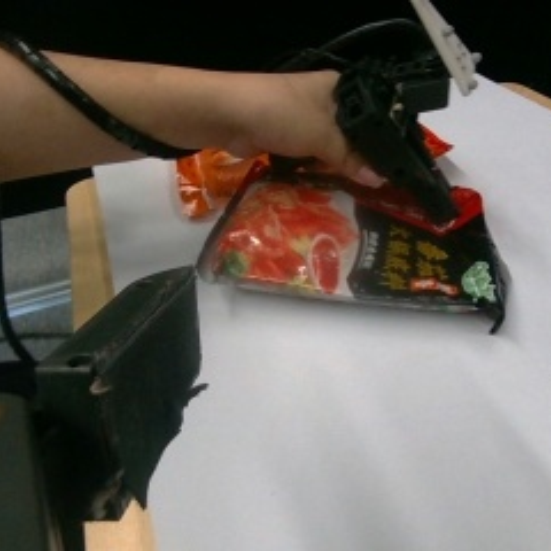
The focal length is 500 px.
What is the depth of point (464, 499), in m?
0.243
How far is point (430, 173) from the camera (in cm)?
36.2
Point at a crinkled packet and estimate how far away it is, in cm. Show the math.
Position in the image: (322, 237)
Edges: (223, 214), (503, 264)
Span in pixels = sqrt((503 - 223)**2 + (264 - 214)**2) = 284 px
Actual span ~ 20.5 cm
Depth = focal length * actual span / span in pixels = 500 * 20.5 / 284 = 36.1 cm
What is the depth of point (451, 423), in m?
0.275
